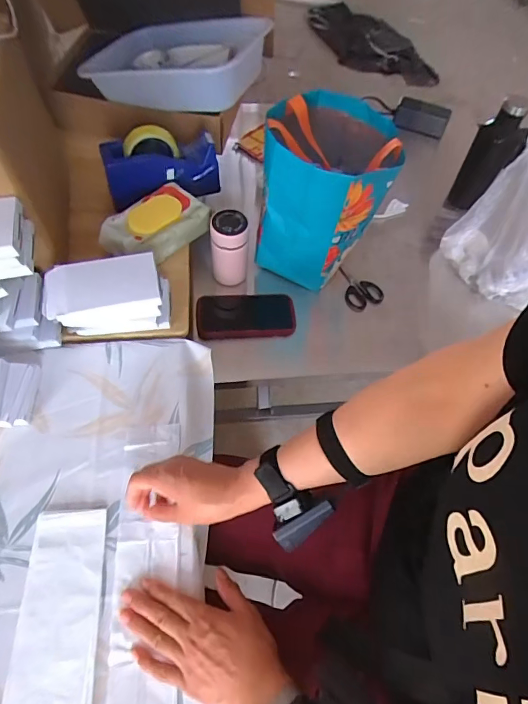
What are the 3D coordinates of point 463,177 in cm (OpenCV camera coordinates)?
(42.0, -36.7, 88.9)

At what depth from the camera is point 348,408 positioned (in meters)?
0.41

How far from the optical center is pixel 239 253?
72.4 cm

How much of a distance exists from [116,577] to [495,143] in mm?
964

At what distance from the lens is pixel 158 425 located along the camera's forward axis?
1.941 feet

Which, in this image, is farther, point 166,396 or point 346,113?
point 346,113

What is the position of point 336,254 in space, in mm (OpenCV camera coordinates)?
(125, -169, 730)

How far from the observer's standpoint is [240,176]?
977 mm

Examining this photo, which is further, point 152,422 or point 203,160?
point 203,160

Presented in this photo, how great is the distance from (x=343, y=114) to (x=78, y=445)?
0.68 meters

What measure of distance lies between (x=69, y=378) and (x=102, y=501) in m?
0.20

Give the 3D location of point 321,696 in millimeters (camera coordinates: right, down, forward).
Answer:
(53, 316, 388)

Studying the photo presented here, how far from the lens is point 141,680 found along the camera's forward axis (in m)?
0.45

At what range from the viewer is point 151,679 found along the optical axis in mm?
451

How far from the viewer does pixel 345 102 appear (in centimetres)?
71.2

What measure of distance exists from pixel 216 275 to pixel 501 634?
0.66 meters

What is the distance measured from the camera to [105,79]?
821 mm

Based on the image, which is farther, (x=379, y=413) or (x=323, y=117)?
(x=323, y=117)

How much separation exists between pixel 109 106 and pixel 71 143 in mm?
125

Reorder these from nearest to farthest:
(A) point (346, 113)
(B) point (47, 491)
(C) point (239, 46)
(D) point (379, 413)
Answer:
(D) point (379, 413), (B) point (47, 491), (A) point (346, 113), (C) point (239, 46)

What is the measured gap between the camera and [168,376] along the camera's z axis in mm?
629

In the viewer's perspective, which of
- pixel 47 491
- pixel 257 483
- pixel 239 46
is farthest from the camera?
pixel 239 46

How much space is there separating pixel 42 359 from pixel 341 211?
50.6 cm
